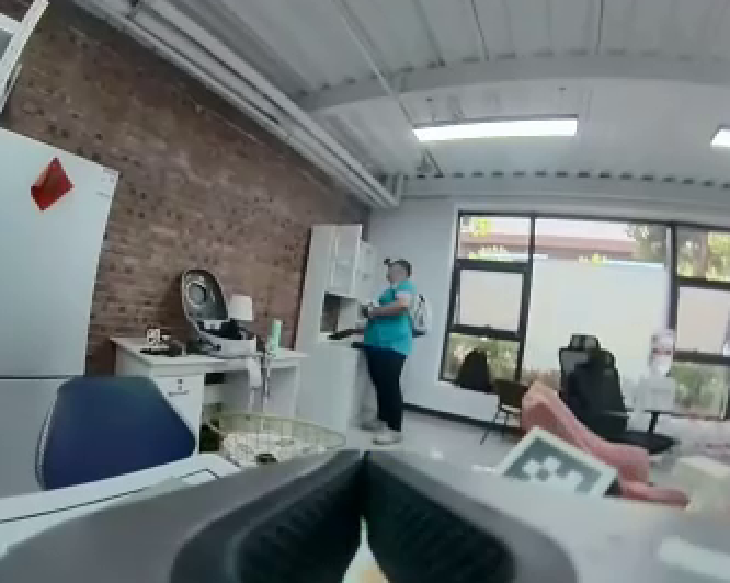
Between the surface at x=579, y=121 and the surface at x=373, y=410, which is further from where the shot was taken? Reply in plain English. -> The surface at x=373, y=410 is further.
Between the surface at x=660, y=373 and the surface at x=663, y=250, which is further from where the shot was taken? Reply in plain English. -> The surface at x=663, y=250 is further.
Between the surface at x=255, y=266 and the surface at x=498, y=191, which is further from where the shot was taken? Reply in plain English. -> The surface at x=498, y=191 is further.
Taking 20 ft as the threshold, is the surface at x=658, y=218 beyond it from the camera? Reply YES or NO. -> NO
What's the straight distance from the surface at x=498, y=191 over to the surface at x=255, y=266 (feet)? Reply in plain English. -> Around 9.2 ft, point to point.
